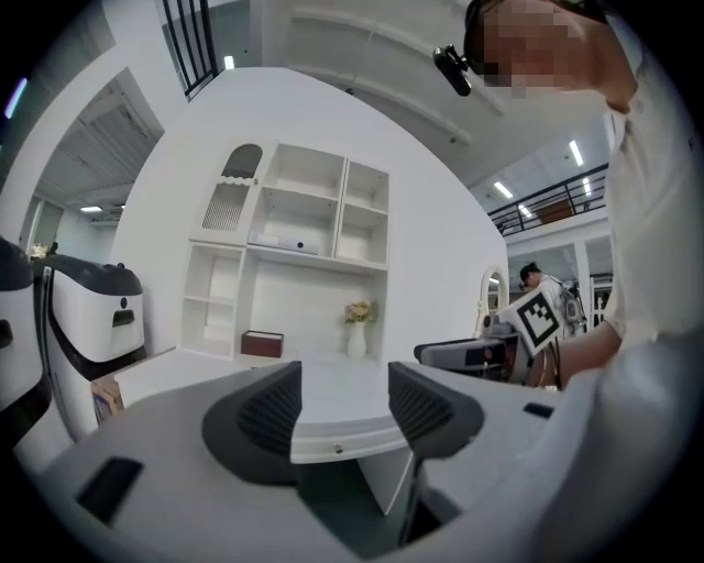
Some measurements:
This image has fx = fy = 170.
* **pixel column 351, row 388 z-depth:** 54.9 centimetres
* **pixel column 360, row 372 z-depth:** 70.7 centimetres
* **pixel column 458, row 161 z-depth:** 365.5 centimetres
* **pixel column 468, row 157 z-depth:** 357.0 centimetres
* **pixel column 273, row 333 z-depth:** 85.5 centimetres
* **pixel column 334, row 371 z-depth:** 68.7 centimetres
